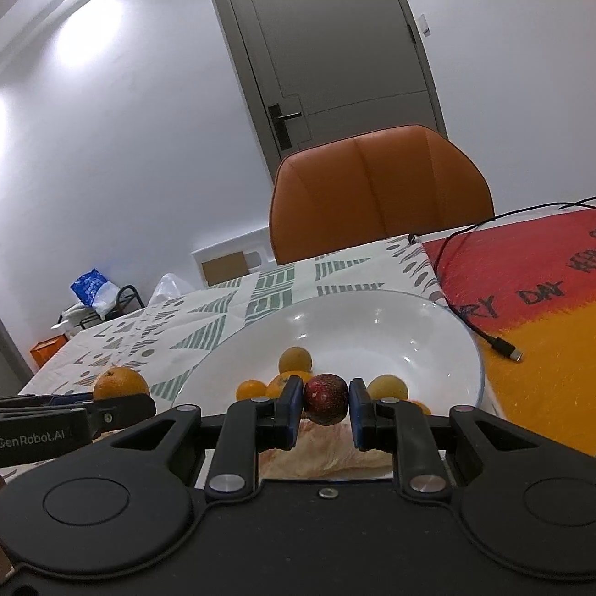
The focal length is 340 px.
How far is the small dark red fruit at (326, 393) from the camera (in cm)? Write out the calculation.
Real span ~ 2.0 cm
Edge pixels: (326, 373), (326, 425)
Span in pixels = 425 - 373 = 52 px
Distance = focal length * real span / span in pixels = 340 * 2.0 / 52 = 13.1 cm
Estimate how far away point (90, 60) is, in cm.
120.2
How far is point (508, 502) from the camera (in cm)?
4.7
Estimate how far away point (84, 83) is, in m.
1.262
